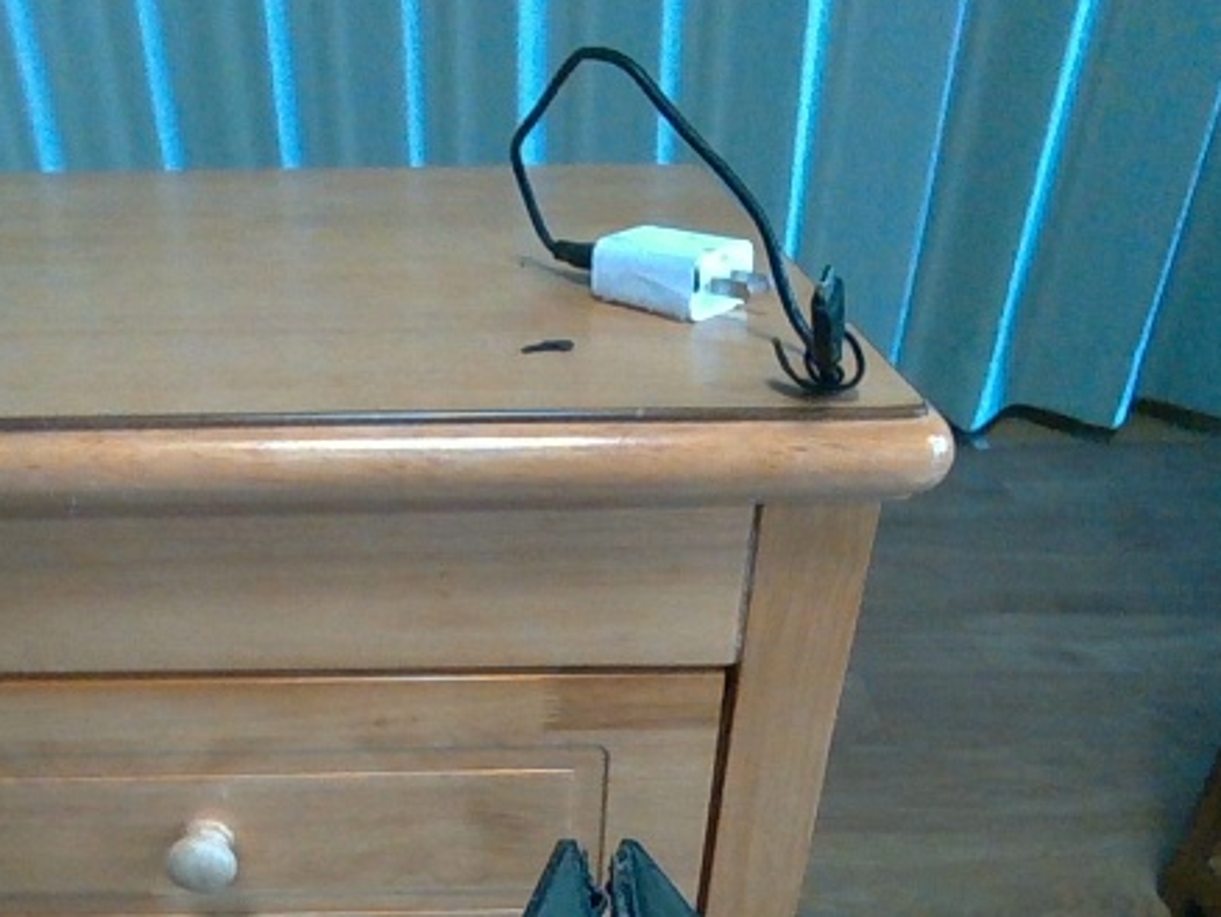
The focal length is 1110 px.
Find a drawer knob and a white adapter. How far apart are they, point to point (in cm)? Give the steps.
Drawer knob: at (204, 859), depth ≈ 39.4 cm
White adapter: at (667, 271), depth ≈ 39.5 cm
Offset across the image ≈ 26.6 cm
Depth offset = 39.5 − 39.4 = 0.1 cm
Distance = √(offset across the image² + depth offset²) = √(26.6² + 0.1²) = 26.6 cm
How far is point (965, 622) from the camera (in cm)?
115.3
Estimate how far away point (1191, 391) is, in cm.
154.8
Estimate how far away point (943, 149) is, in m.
1.383
